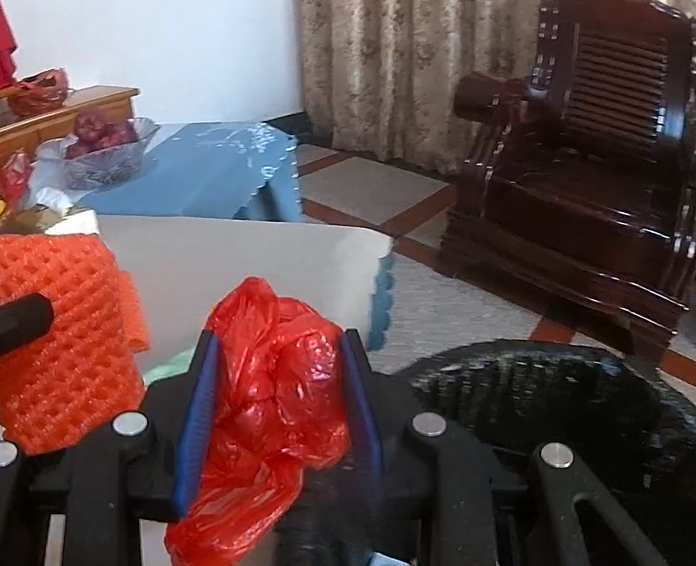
I'd like to know the distance between the crumpled red plastic bag near column 270, row 403 and the dark wooden armchair near column 597, row 170. Reply in plain English.
151cm
Between the black-lined trash bin near column 597, row 447 and the spot at column 67, row 2, what's closest to the camera? Reply in plain English.
The black-lined trash bin near column 597, row 447 is the nearer one.
In this photo, does the dark wooden armchair near column 597, row 170 lie less than 60cm from the point the shot was taken from? (Y/N)
N
Estimate the camera's range to the crumpled red plastic bag near column 270, row 403. Reply in plain English.
About 11cm.
What distance separates the spot at column 209, row 47 from the camera? Reply in plain English.
Depth: 196cm.
closest to cam between the spot at column 397, row 564 and the spot at column 443, row 18? Reply in plain English.
The spot at column 397, row 564, by the look of it.
depth from camera for the spot at column 218, row 166
Reply in plain English.
Approximately 82cm.
How far away from the viewer does the spot at column 277, row 94 sit? Reply in plain English.
Depth: 245cm.
